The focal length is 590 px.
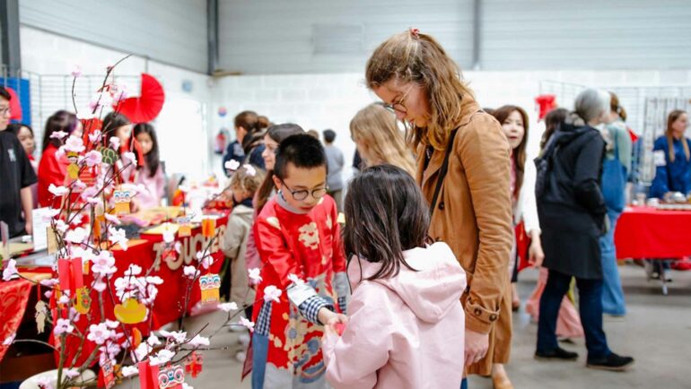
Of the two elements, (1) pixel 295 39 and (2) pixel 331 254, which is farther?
(1) pixel 295 39

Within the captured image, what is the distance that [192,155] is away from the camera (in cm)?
789

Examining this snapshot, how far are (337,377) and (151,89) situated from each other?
1431mm

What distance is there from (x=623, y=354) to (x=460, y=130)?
8.52ft

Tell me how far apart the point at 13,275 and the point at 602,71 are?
7484 mm

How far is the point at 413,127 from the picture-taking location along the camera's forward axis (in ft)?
5.10

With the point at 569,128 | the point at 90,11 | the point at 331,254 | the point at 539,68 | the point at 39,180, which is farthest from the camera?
the point at 539,68

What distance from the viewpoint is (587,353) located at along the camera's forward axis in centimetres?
325

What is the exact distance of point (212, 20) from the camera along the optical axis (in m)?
8.39

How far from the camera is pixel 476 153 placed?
137cm

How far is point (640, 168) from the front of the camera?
20.9 ft

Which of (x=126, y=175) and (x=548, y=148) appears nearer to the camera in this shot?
(x=548, y=148)

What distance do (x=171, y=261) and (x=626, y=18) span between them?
676 cm

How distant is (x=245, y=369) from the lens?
6.59 feet

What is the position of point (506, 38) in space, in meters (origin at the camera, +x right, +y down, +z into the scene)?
(2.12, -2.06, 7.74)

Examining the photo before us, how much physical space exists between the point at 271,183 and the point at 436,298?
1.31m

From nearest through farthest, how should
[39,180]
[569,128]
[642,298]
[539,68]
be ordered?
[569,128], [39,180], [642,298], [539,68]

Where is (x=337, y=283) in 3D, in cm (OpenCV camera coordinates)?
(-3, 30, 199)

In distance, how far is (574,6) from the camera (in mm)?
7559

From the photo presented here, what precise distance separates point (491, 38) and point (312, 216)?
6596 mm

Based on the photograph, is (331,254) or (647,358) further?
(647,358)

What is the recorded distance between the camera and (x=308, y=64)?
826cm

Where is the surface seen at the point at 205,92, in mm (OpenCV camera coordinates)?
(-1967, -1426, 8219)
